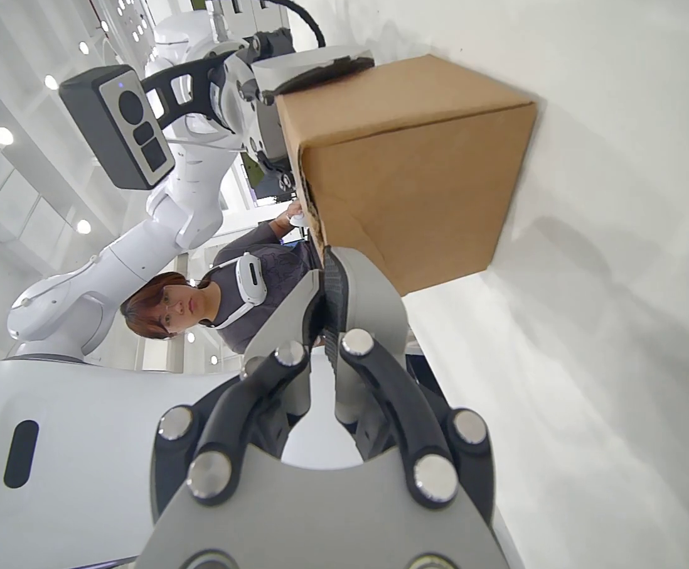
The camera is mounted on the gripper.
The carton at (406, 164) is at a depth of 9.8 centimeters.
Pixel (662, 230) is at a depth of 6.9 centimeters.
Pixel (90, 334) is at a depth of 49.0 centimeters.
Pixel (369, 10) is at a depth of 18.5 centimeters.
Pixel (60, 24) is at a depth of 403.7 centimeters.
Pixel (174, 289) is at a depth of 87.9 centimeters.
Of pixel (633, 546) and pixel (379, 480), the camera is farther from pixel (633, 546).
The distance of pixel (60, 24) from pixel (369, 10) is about 729.5 centimeters.
